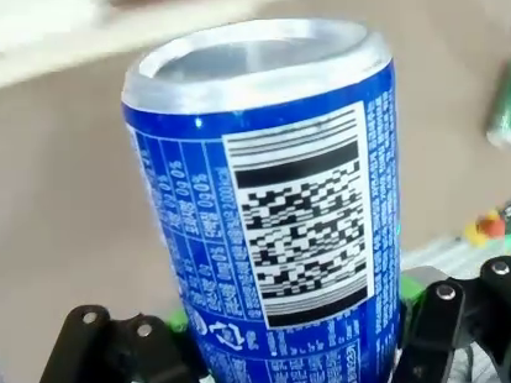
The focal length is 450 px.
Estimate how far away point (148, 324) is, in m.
0.10
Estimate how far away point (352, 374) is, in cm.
9.6
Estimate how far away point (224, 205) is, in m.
0.08
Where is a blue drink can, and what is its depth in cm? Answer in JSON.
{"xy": [261, 121], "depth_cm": 7.5}
